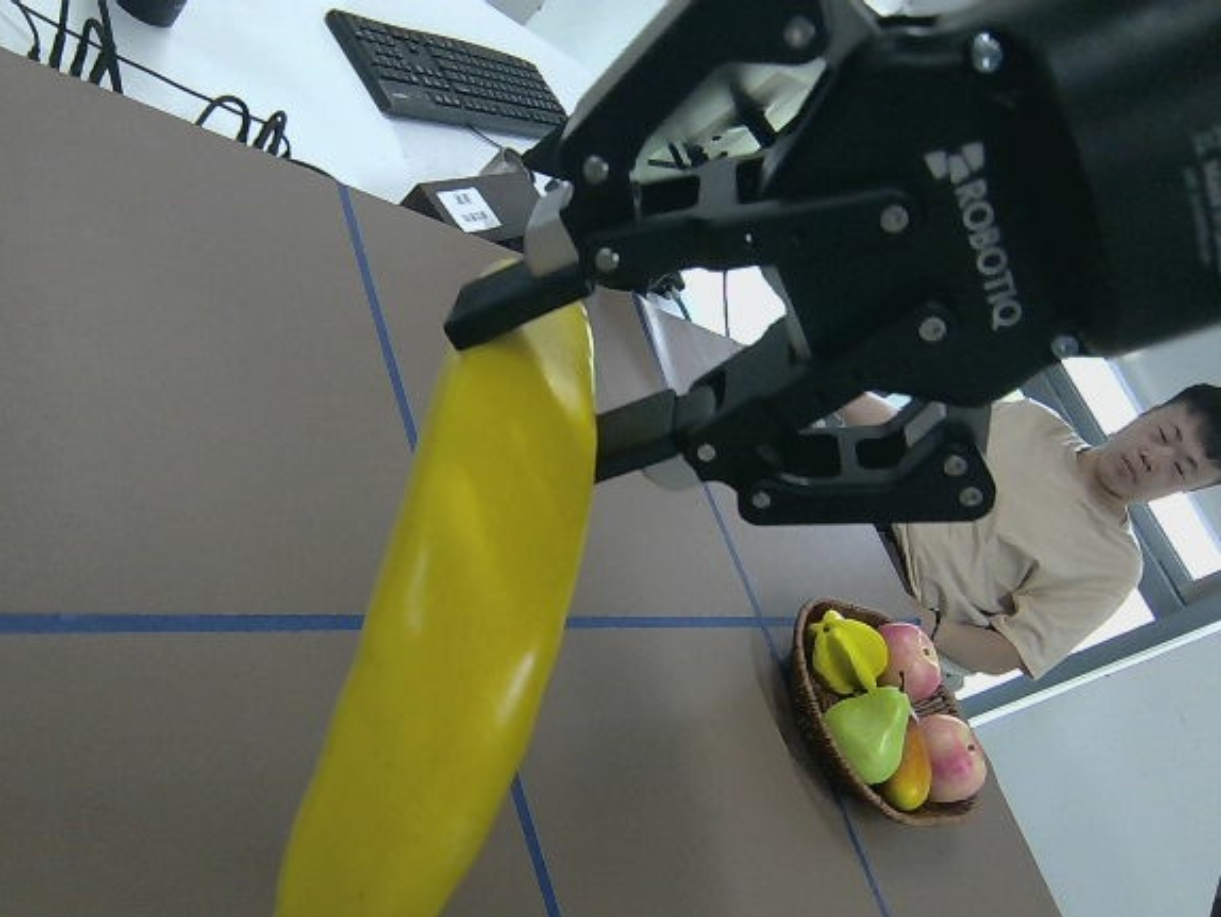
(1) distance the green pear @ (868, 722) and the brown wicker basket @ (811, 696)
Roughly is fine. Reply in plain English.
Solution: It's about 5 centimetres.
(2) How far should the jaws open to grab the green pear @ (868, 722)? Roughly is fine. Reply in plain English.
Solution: My estimate is 7 centimetres.
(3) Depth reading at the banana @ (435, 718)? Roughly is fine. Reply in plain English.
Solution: About 20 centimetres from the camera.
